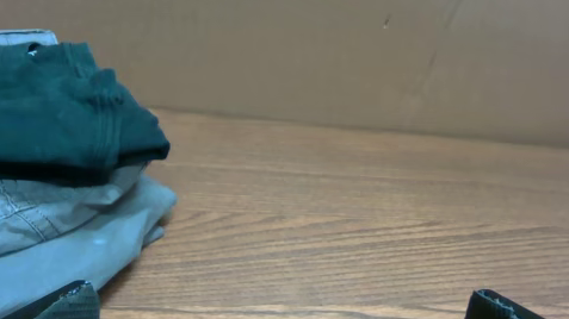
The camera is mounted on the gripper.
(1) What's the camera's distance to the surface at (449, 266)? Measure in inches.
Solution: The camera sees the surface at (449, 266) at a depth of 15.2 in.
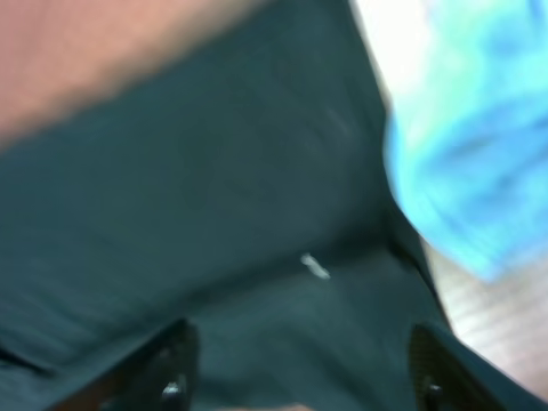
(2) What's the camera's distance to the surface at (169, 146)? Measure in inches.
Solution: The camera sees the surface at (169, 146) at a depth of 9.2 in.
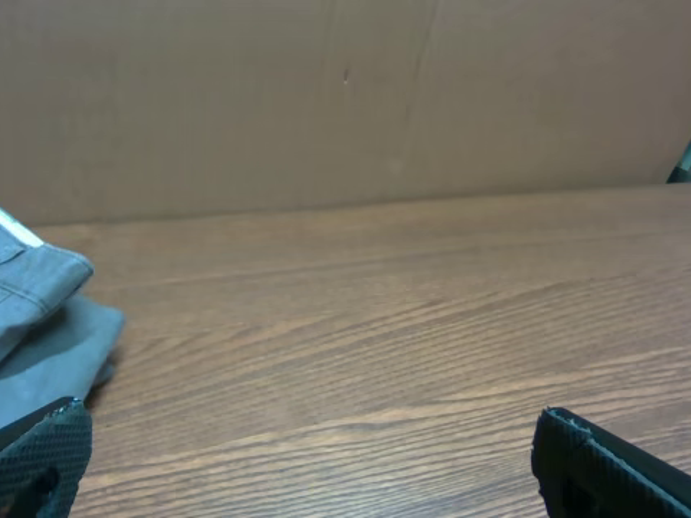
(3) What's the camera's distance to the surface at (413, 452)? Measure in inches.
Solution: The camera sees the surface at (413, 452) at a depth of 12.1 in.
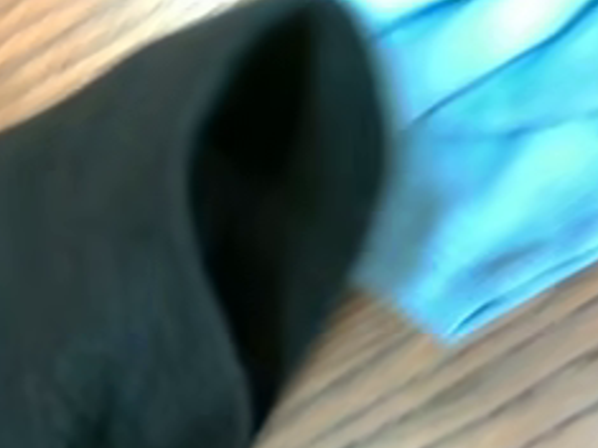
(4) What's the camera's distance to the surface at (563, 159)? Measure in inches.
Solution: The camera sees the surface at (563, 159) at a depth of 7.5 in.
